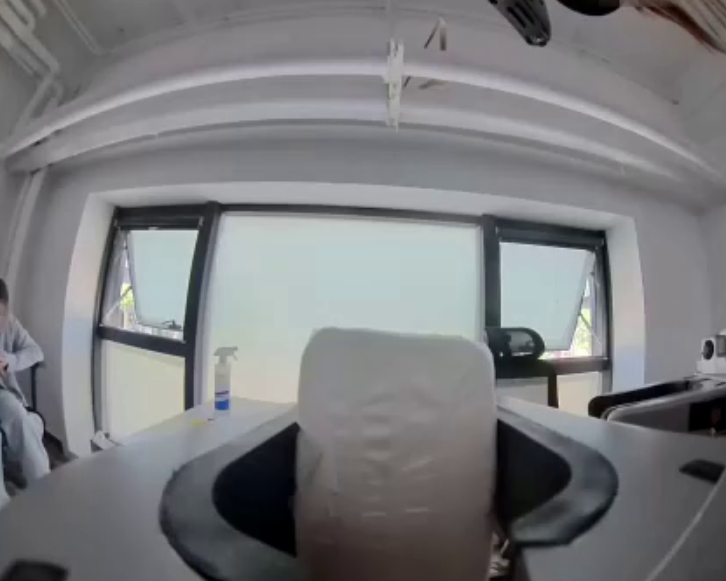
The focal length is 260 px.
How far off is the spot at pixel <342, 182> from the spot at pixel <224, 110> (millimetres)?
595

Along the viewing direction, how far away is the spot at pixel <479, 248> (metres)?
1.371

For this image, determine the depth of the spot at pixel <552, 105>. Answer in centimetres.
77.9

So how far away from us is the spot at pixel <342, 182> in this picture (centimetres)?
112.7

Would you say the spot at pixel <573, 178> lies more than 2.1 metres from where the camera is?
no

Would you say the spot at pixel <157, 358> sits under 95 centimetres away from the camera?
no

